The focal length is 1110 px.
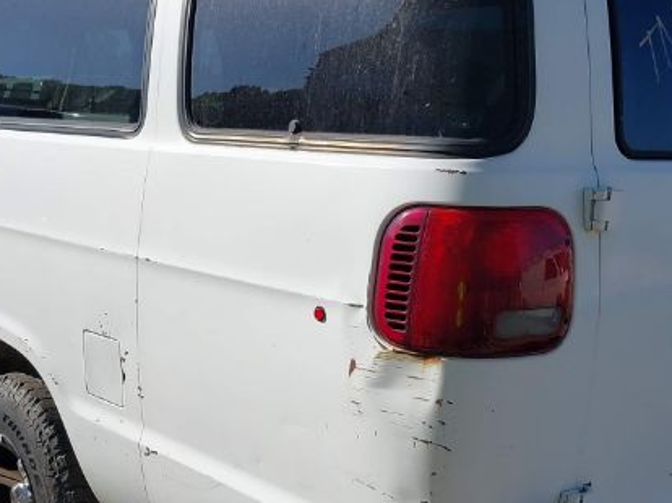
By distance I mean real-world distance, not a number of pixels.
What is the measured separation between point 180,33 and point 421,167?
915mm

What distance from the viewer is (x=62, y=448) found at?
3.12 m

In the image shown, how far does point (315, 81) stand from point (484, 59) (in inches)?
15.5

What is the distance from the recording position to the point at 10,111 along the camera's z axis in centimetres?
342

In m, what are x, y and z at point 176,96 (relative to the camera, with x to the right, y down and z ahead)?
(-0.40, -0.38, 2.77)

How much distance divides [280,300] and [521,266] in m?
0.52

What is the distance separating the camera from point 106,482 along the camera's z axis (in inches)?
115

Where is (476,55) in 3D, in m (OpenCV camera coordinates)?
(0.27, -0.38, 2.23)

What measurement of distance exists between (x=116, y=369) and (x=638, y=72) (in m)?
1.44

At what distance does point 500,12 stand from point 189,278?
0.92 metres

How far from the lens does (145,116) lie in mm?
2844

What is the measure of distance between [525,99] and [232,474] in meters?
1.05

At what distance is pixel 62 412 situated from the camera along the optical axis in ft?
10.1

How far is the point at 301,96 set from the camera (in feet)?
8.09

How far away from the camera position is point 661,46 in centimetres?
253

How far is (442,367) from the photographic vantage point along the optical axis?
212cm

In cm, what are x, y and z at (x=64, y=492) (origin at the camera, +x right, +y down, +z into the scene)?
(-78, 69, 310)

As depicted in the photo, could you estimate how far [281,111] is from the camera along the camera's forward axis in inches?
98.6
